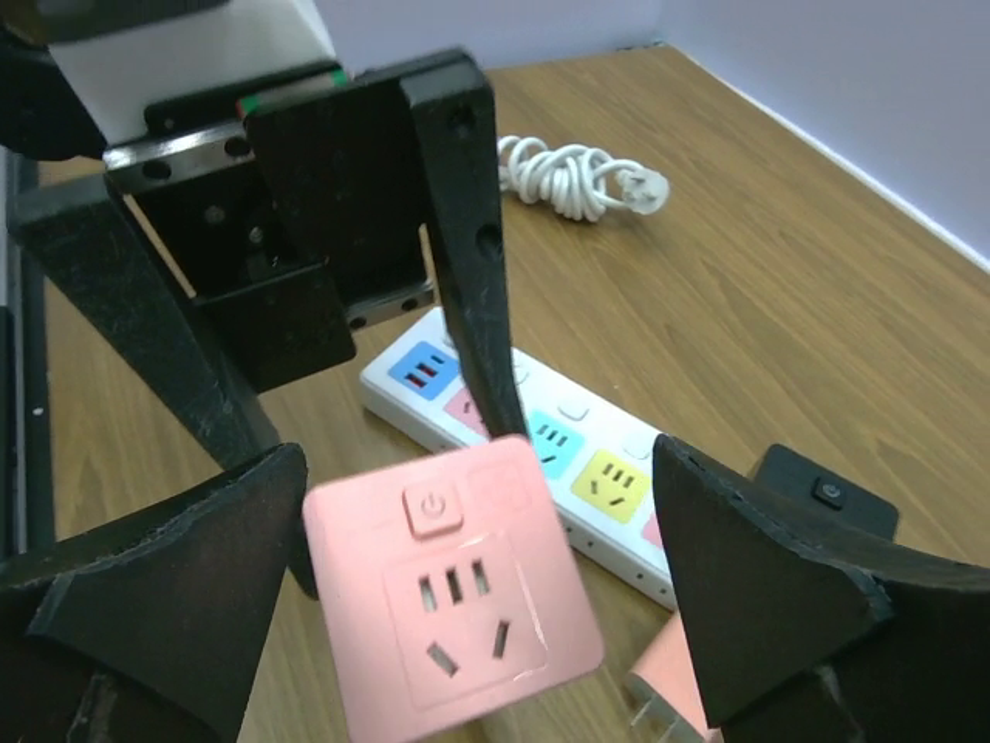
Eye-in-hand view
Q: To get the pink cube socket sharp after focusing on the white power strip, would the focus have to move farther out?
A: no
Q: Under the rule 'ignore the white power strip unless it is the farther of it and the pink cube socket from the lens', is the white power strip ignored?
A: no
